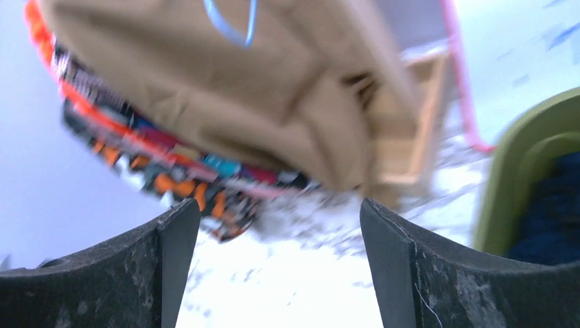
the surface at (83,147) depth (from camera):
74 centimeters
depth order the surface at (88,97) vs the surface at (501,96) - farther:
the surface at (501,96)
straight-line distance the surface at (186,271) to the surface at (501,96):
40 centimeters
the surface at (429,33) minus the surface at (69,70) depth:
32 centimeters
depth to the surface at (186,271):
13 centimeters
